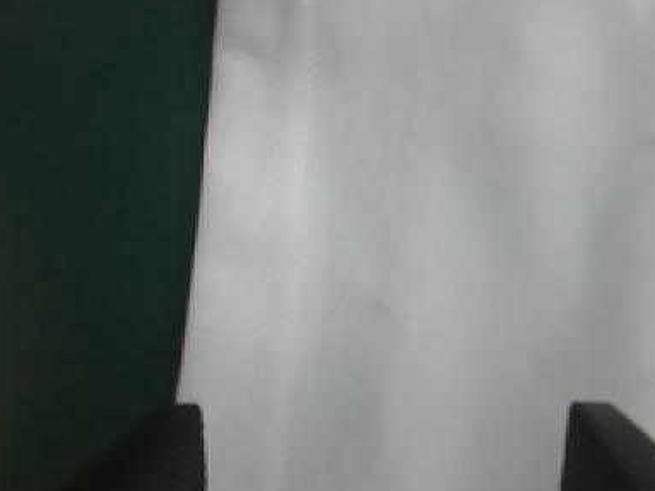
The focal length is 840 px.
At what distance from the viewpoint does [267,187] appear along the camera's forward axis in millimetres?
180

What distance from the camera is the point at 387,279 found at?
7.06 inches

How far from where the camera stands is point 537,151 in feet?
0.602

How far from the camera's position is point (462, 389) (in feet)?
0.589

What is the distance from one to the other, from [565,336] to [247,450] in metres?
0.072

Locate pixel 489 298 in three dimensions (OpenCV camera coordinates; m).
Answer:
(0.035, 0.012, 0.181)

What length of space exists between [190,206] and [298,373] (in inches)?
1.64

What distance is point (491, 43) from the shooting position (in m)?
0.185

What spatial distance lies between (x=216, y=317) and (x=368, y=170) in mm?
45

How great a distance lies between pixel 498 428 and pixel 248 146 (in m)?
0.081

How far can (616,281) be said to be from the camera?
18.3cm

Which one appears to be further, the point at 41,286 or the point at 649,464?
the point at 41,286

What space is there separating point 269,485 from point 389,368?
34mm

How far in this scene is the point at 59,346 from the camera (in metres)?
0.175

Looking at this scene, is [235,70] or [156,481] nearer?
[156,481]

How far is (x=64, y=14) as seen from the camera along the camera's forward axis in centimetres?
17.8

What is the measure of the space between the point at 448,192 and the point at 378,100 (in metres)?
0.025

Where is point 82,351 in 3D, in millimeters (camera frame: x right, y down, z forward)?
(-49, 21, 175)

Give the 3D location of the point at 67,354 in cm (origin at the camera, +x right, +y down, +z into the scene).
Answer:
(-5.2, 2.2, 17.5)

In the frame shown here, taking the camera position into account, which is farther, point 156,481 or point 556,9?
point 556,9

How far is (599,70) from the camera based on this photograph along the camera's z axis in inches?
7.32
